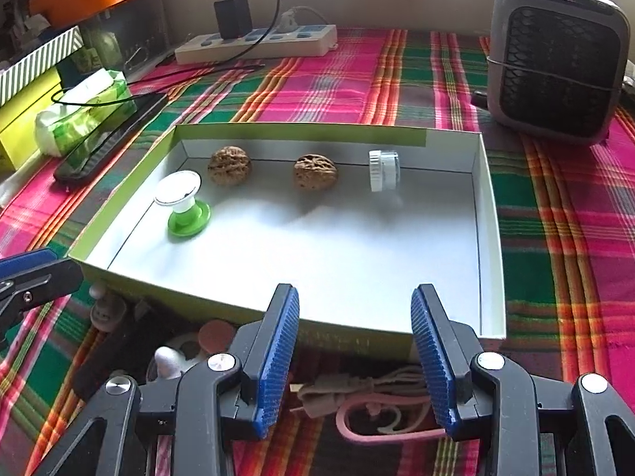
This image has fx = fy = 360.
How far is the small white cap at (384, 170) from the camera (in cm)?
23.4
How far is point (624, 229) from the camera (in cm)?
20.0
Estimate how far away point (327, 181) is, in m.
0.232
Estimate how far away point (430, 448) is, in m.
0.125
